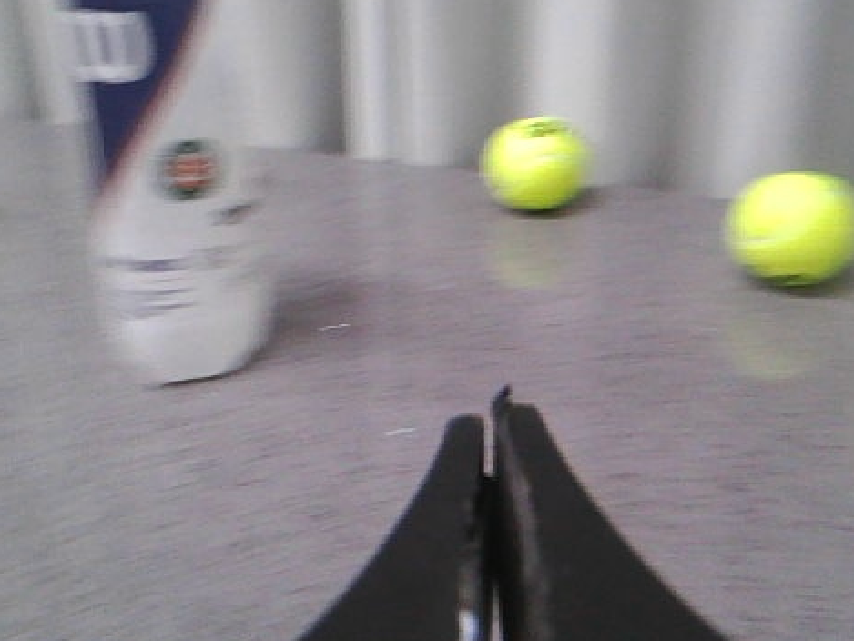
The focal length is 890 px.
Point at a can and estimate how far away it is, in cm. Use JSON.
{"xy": [179, 263], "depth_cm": 41.8}
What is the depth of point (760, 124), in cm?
65.2
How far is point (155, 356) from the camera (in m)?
0.44
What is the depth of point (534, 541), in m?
0.08
